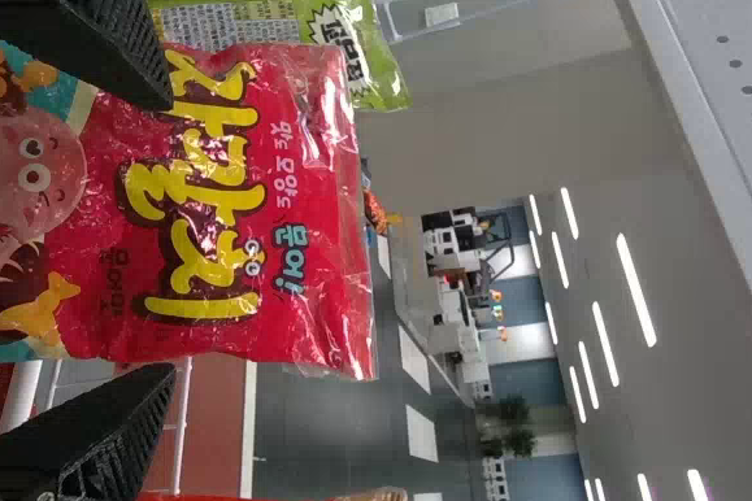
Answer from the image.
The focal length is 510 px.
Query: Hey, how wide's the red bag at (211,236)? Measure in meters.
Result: roughly 0.126 metres
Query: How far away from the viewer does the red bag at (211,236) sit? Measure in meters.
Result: roughly 0.205 metres
